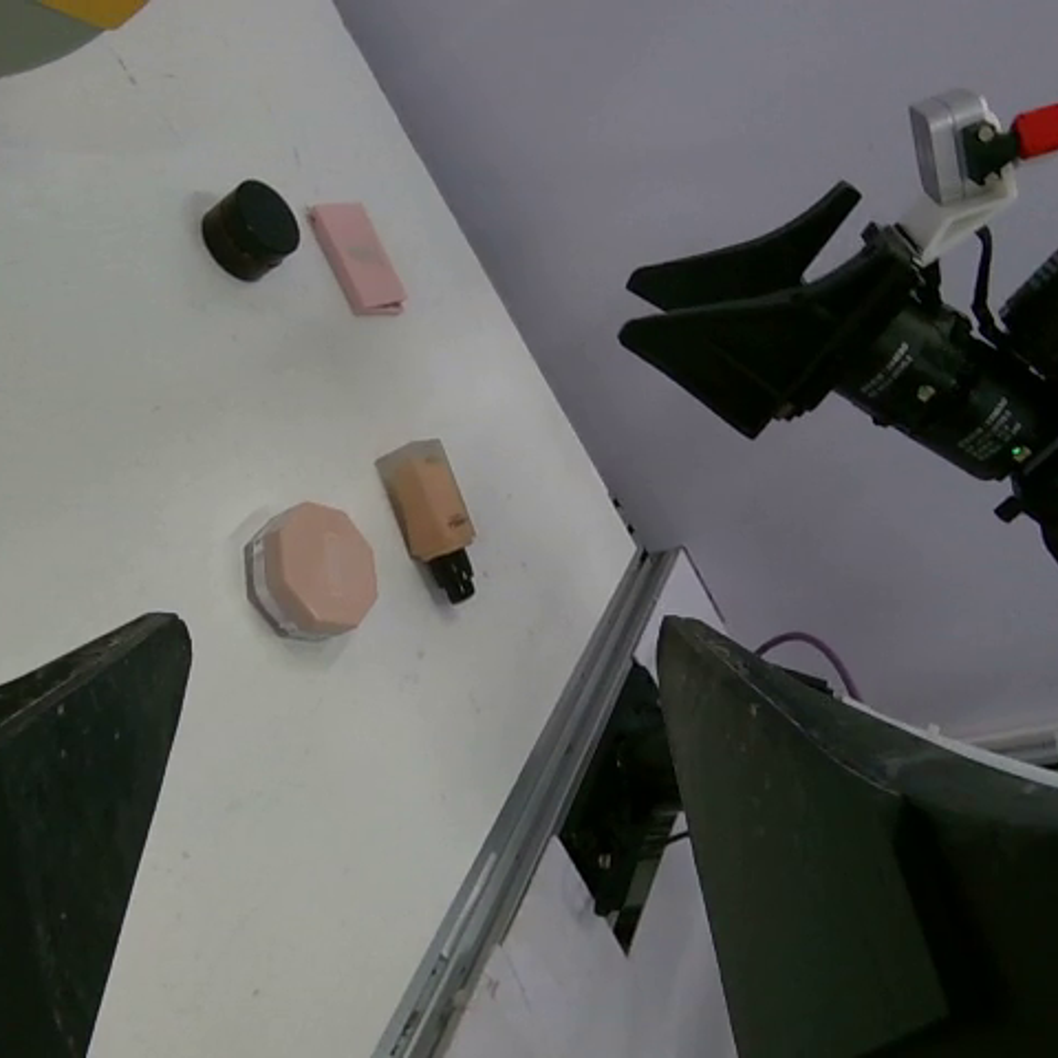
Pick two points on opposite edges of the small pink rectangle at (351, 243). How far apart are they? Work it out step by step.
True size ~ 8.2 cm
Edge pixels: (331, 203), (386, 314)
Size in pixels = sqrt((386 - 331)**2 + (314 - 203)**2) = 124 px
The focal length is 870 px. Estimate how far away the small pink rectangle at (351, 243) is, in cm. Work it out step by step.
Distance from the camera = focal length * true size / size in pixels = 870 * 8.2 / 124 = 57.5 cm
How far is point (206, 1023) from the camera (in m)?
0.336
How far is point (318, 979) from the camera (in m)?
0.382
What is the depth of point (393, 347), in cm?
59.1
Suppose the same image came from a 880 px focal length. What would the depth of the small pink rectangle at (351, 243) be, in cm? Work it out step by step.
Distance from the camera = focal length * true size / size in pixels = 880 * 8.2 / 124 = 58.2 cm
